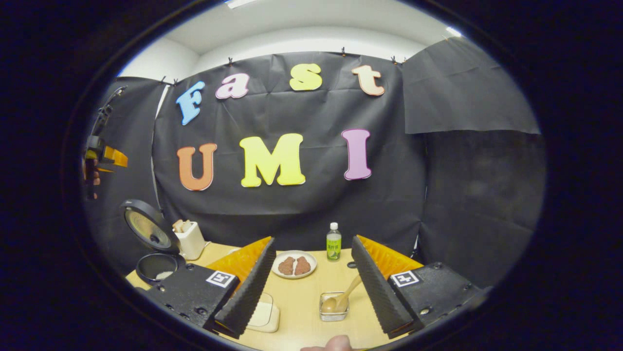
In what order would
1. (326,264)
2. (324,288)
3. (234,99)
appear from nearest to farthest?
(324,288), (326,264), (234,99)

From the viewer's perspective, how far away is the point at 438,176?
67.4 centimetres

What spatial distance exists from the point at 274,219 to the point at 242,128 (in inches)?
23.97

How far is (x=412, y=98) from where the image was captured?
2.309 ft

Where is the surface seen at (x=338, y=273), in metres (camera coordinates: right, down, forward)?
(0.107, 0.433, 0.516)

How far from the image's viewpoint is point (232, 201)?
796 mm

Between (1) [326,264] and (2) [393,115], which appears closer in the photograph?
(1) [326,264]

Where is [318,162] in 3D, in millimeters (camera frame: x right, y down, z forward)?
(33, -93, 826)

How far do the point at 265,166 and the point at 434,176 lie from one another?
0.971 meters

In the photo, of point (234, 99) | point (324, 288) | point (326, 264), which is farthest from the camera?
point (234, 99)

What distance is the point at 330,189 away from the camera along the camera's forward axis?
2.699 ft

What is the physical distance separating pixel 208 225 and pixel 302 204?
0.624 m

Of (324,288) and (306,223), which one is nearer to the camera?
(324,288)

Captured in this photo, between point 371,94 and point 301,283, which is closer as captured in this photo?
point 301,283

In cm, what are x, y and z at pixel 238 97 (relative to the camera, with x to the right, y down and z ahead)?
(-44.7, -56.0, 75.9)

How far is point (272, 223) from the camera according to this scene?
32.28 inches

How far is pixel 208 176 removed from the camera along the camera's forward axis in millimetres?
768

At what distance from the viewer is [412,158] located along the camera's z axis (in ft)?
2.626

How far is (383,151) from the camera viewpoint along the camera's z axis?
0.827 meters

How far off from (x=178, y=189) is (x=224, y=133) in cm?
49.8

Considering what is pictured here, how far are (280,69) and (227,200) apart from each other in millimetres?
978

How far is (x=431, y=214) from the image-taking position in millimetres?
709

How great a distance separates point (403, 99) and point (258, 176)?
3.618ft
